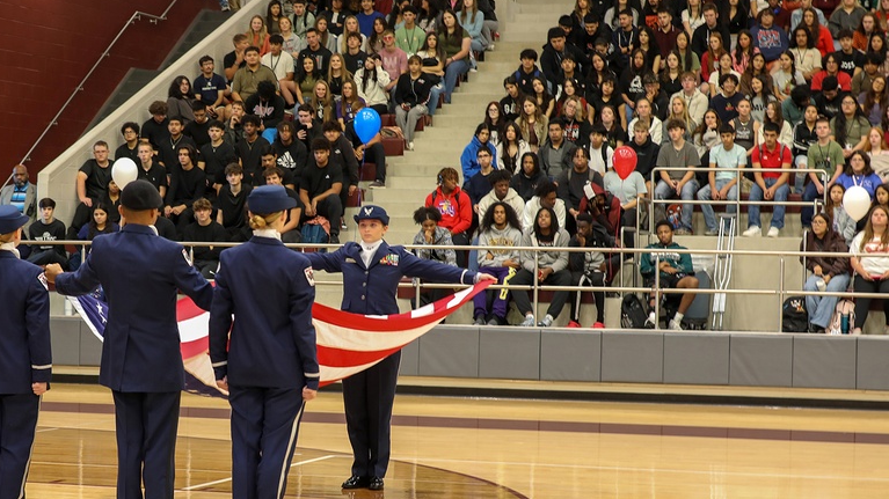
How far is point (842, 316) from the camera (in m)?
15.938
